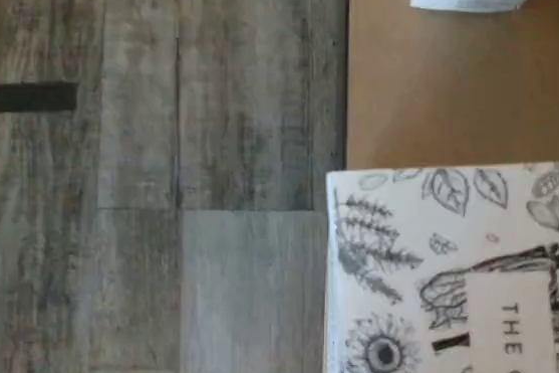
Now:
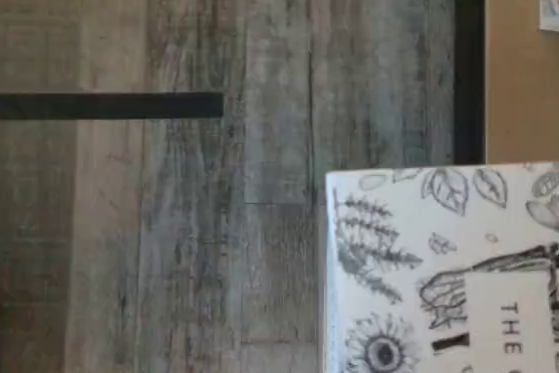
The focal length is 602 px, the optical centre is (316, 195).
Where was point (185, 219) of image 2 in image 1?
[29, 227]
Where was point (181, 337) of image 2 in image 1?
[22, 361]
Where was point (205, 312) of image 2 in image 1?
[50, 332]
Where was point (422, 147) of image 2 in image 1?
[302, 144]
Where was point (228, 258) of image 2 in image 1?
[77, 271]
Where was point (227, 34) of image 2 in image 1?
[84, 18]
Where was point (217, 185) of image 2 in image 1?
[67, 188]
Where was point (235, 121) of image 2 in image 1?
[89, 115]
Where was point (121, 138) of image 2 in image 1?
out of view
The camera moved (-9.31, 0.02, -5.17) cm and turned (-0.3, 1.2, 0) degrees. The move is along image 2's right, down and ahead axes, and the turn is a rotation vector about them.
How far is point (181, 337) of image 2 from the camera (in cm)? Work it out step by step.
Same point in image 1: (22, 361)
Lens distortion: small
Corrected for the turn = (22, 361) rotated by (0.3, -1.2, 0) degrees = (7, 359)
Parallax in x = 7 - 181 = -174 px
Pixels from centre = 7 - 316 = -309 px
Depth = (focal length * move right - pixels from centre * move ahead) / parallax = (602 * (-9.31) - (-309) * (-5.17)) / (-174) = (-5604.62 - 1597.53) / (-174) = -7202.15 / (-174) = 41.4 cm
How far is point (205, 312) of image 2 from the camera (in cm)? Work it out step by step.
Same point in image 1: (50, 332)
Lens distortion: small
Corrected for the turn = (50, 332) rotated by (0.3, -1.2, 0) degrees = (35, 330)
Parallax in x = 35 - 205 = -170 px
Pixels from centre = 35 - 316 = -281 px
Depth = (focal length * move right - pixels from centre * move ahead) / parallax = (602 * (-9.31) - (-281) * (-5.17)) / (-170) = (-5604.62 - 1452.77) / (-170) = -7057.39 / (-170) = 41.5 cm
